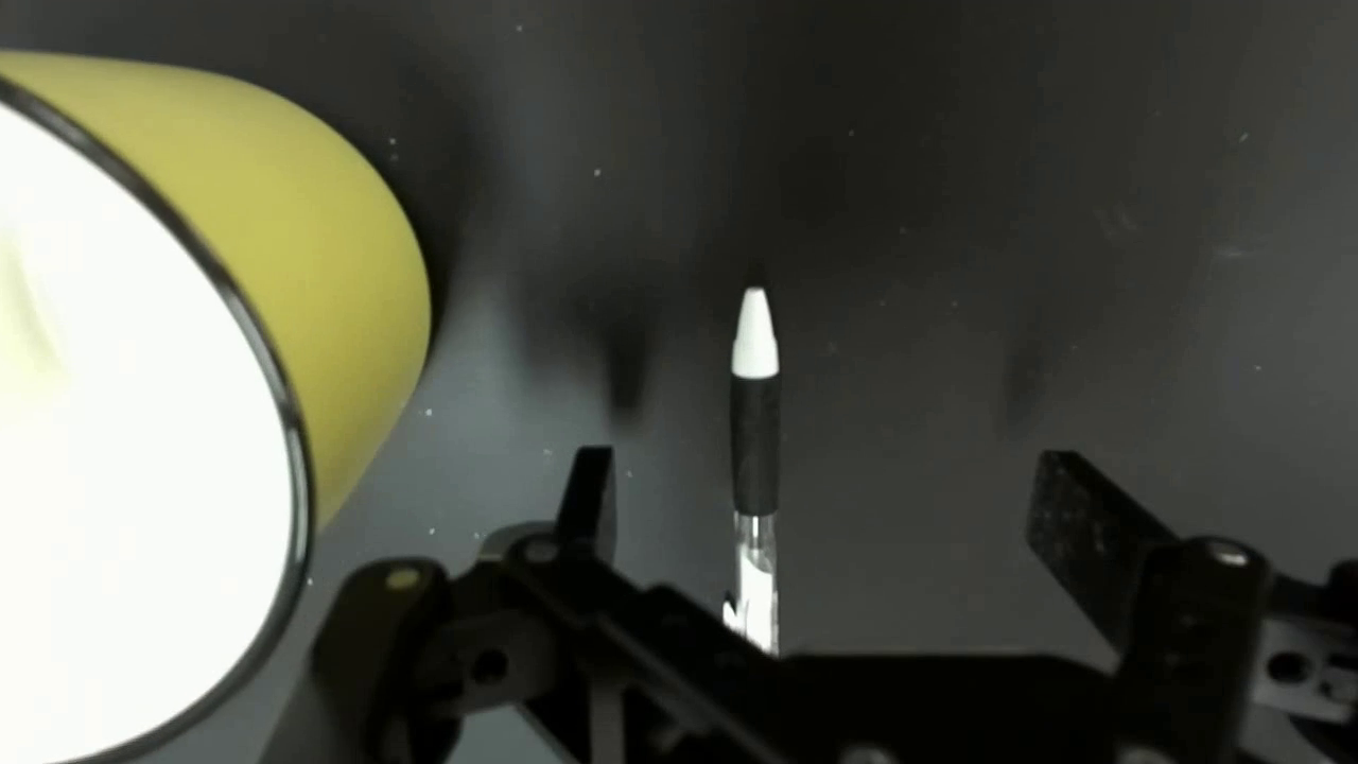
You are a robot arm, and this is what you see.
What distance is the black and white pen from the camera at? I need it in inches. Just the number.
8.1
